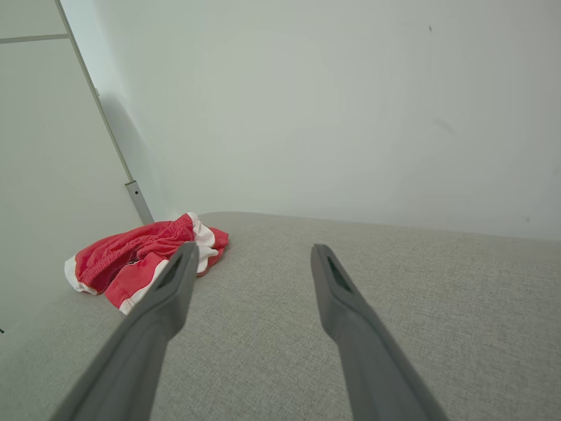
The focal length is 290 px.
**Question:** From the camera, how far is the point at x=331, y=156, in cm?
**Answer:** I'd estimate 68.5 cm.

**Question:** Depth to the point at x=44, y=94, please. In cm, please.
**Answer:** It's roughly 78.5 cm from the lens.

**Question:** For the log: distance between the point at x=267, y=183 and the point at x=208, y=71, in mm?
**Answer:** About 349 mm.

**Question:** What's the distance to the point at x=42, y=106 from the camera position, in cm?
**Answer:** Depth: 78.8 cm.

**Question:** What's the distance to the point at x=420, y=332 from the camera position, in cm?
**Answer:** It's roughly 23.2 cm from the lens.

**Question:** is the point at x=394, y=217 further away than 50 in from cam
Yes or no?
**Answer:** no

